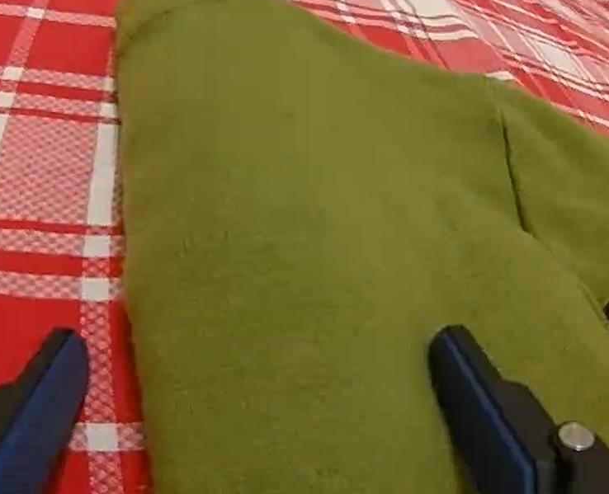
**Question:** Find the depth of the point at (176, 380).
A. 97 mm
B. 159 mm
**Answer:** A

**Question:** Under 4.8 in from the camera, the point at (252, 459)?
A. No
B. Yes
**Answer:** B

